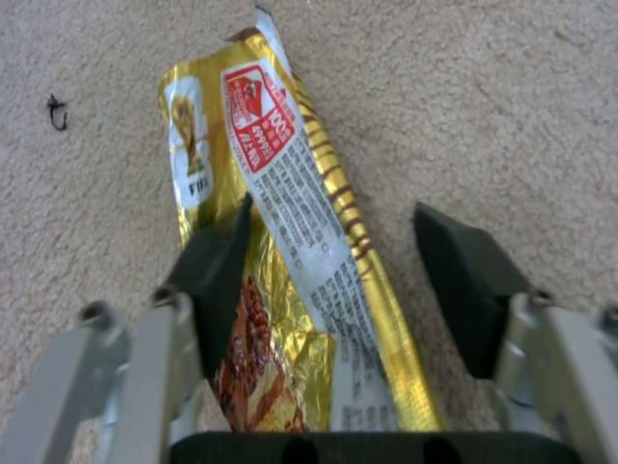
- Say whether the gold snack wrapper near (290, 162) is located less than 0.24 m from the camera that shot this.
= Yes
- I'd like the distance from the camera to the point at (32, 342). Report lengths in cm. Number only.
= 12.3
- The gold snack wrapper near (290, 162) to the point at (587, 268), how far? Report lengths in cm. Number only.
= 10.7
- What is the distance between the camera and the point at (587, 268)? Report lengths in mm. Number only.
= 107
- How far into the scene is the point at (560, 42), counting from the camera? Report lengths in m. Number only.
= 0.123
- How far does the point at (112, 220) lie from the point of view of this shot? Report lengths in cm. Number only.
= 13.1
